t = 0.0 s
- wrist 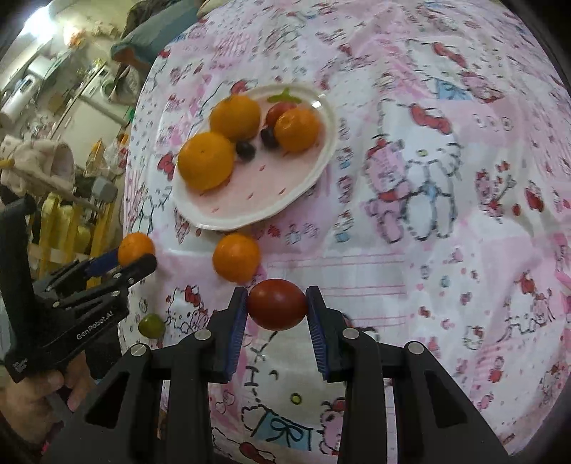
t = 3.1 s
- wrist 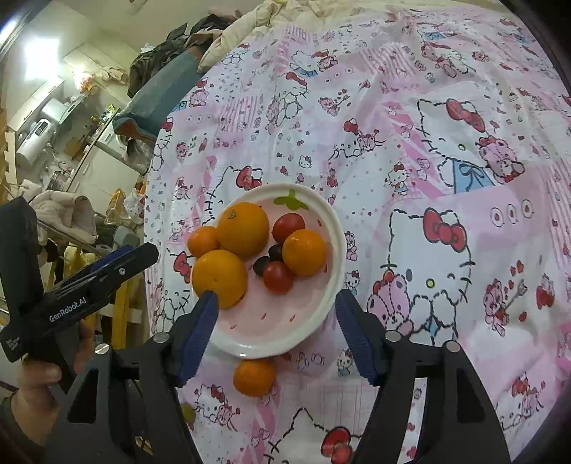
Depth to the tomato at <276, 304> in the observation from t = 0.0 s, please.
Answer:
Approximately 10.5 centimetres
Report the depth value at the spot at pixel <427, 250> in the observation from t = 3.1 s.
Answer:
Approximately 15.0 centimetres
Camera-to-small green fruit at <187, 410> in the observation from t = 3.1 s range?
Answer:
Approximately 20.1 centimetres
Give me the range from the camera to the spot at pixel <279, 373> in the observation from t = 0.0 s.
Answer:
Approximately 14.3 centimetres
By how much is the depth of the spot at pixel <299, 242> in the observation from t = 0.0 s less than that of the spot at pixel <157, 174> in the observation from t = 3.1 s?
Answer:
23.2 centimetres
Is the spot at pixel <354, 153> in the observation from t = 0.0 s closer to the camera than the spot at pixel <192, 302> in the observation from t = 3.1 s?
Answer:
Yes
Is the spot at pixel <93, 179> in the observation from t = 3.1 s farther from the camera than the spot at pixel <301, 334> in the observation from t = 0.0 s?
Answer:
Yes
